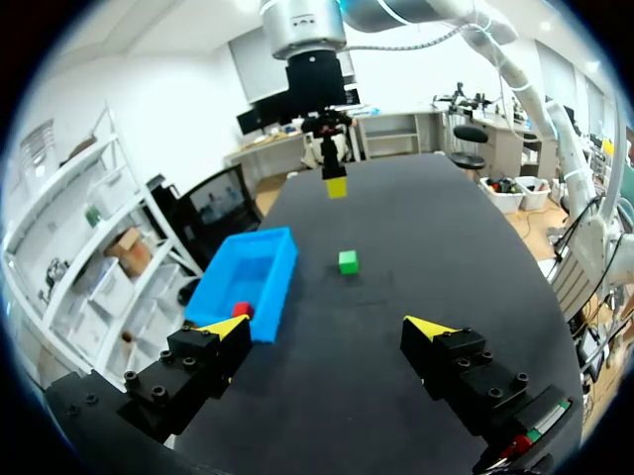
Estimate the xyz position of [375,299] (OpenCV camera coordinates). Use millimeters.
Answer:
(82, 94, 329)

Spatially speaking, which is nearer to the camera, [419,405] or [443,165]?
[419,405]

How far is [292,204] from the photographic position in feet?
2.223

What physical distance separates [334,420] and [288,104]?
38.7cm

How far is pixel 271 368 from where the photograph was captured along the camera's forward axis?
270 millimetres

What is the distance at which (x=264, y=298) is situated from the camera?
0.982ft

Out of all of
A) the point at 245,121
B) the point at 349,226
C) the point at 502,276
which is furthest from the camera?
the point at 245,121

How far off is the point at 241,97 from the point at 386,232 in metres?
3.426

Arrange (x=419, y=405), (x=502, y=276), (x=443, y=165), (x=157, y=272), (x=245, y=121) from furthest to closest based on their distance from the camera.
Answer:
(x=245, y=121), (x=157, y=272), (x=443, y=165), (x=502, y=276), (x=419, y=405)

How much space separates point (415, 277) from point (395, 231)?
0.140 meters

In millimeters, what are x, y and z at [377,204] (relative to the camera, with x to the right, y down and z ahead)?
(142, -104, 555)

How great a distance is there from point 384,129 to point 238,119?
213.6cm

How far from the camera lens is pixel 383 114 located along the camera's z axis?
84.56 inches

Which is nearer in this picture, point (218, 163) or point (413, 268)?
point (413, 268)

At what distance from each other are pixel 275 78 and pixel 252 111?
711 mm

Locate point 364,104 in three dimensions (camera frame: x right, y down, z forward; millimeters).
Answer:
(539, -1956, 2465)

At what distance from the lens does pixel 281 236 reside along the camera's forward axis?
43.3 cm

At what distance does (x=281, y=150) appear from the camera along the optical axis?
9.623ft

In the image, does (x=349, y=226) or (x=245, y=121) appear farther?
(x=245, y=121)

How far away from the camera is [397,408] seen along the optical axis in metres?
0.188

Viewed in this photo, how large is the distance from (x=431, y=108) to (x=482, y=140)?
1.366m

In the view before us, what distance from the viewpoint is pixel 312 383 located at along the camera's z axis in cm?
24.1

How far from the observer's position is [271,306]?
322 millimetres
